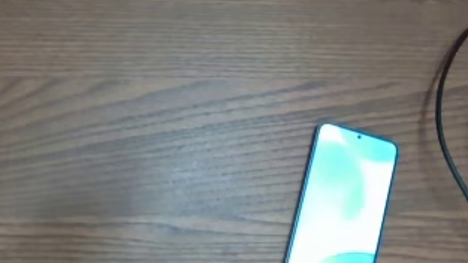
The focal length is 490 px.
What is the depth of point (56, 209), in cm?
40.5
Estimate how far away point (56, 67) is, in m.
0.42
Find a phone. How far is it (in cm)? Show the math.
Pixel: (343, 203)
Endpoints: (298, 210), (379, 230)
Size in the image = sqrt((379 - 298)**2 + (230 - 210)**2) = 83 px
Actual size ~ 7.3 cm
Depth = focal length * actual size / size in the image = 490 * 7.3 / 83 = 43.1 cm
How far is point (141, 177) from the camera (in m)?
0.41
